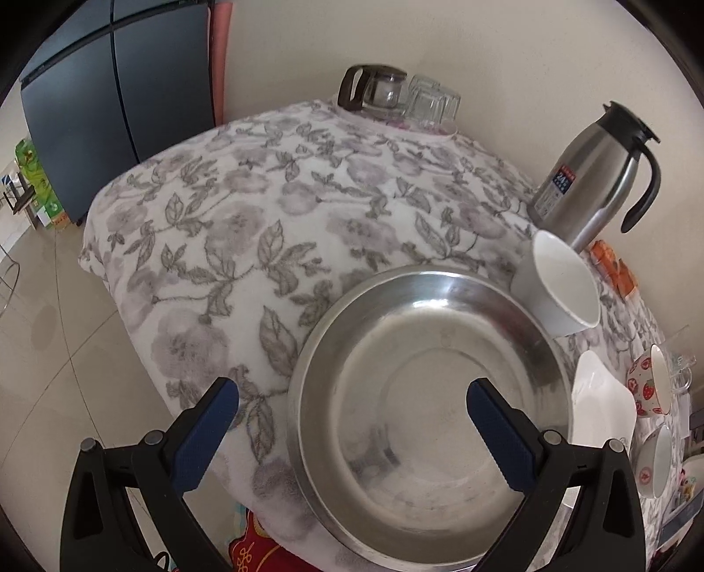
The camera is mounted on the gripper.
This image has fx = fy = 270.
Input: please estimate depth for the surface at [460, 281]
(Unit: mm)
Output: about 217 mm
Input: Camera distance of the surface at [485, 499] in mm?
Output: about 152 mm
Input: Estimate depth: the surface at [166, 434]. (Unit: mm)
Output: about 62 mm
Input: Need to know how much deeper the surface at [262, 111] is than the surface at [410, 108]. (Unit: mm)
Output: about 510 mm
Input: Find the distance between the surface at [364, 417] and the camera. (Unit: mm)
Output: about 178 mm
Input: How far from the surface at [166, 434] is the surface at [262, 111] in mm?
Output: about 1252 mm
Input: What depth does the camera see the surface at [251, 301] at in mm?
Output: about 210 mm
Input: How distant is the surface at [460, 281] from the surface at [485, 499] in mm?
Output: about 186 mm
